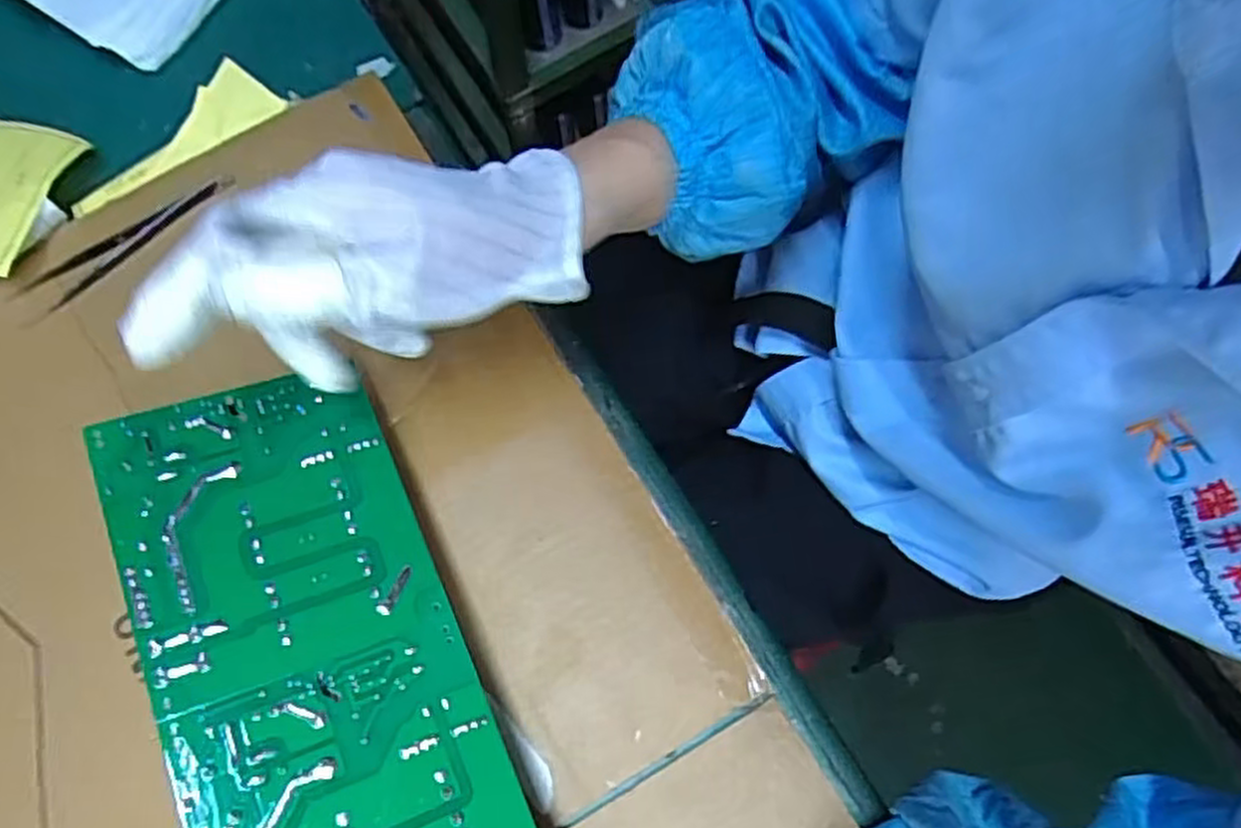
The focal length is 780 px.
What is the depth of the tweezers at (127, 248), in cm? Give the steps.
Edges: (46, 306), (217, 196)
Physical size parallel to the image plane ≈ 10.7 cm
Size in the image = √((217 - 46)² + (306 - 196)²) = 203 px
Depth = focal length · physical size / size in the image = 780 · 10.7 / 203 = 41.1 cm
